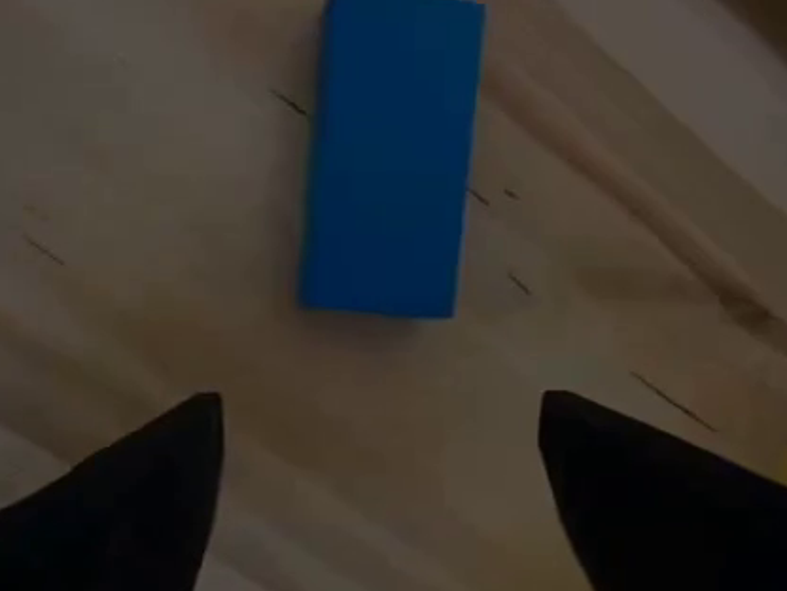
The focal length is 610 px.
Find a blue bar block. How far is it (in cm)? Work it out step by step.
Position in the image: (394, 146)
Edge pixels: (310, 142), (472, 157)
Size in the image = √((472 - 310)² + (157 - 142)²) = 163 px
True size ≈ 3.0 cm
Distance = focal length · true size / size in the image = 610 · 3.0 / 163 = 11.2 cm
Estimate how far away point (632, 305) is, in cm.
13.5
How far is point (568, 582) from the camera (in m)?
0.140
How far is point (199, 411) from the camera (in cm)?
9.1
